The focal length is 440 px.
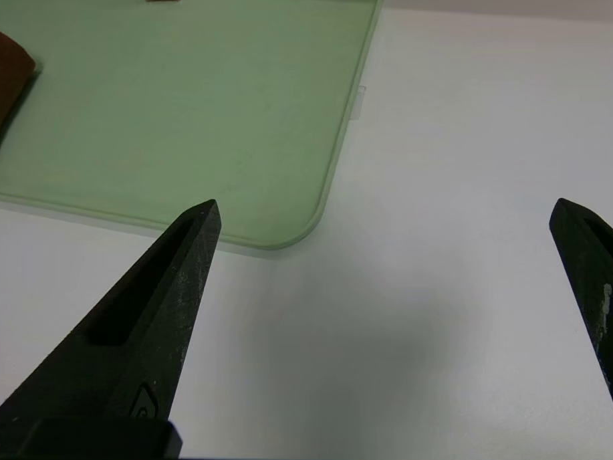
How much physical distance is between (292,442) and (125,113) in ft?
0.875

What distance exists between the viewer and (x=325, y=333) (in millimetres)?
248

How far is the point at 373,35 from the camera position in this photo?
33.2cm

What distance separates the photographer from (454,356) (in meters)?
0.228

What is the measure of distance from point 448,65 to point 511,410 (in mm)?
232

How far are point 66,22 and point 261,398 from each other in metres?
0.372

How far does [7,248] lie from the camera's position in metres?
0.318

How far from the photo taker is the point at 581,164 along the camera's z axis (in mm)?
256

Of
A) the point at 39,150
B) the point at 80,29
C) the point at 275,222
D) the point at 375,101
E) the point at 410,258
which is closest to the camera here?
the point at 410,258

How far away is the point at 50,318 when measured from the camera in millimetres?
288

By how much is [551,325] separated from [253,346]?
16.6 centimetres

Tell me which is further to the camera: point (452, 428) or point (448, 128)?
point (448, 128)

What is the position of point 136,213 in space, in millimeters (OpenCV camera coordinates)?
(-115, -11, 307)

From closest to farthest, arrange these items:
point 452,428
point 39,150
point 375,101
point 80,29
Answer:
point 452,428, point 375,101, point 39,150, point 80,29

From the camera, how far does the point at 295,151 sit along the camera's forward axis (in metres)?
0.300

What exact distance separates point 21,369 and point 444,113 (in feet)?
1.032

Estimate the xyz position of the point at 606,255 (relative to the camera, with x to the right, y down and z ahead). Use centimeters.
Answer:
(6.3, 0.5, 8.6)

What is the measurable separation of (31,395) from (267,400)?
188 mm

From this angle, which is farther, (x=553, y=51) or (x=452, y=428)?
(x=553, y=51)

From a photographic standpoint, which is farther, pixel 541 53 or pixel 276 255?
pixel 541 53

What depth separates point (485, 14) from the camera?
0.319m

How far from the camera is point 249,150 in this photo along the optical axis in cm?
30.8

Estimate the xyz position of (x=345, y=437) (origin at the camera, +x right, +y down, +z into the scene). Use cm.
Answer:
(2.1, 10.8, 22.4)
